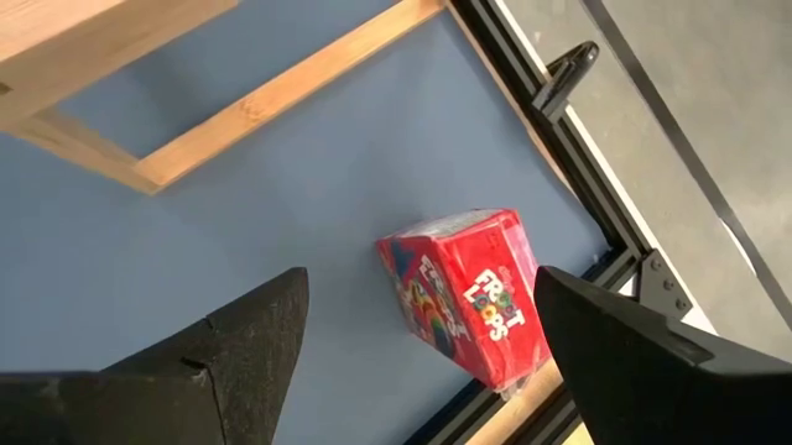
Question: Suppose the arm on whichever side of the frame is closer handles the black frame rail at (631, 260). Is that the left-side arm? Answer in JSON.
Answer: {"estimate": "no"}

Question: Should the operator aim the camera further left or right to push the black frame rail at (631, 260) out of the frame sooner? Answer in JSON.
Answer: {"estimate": "left"}

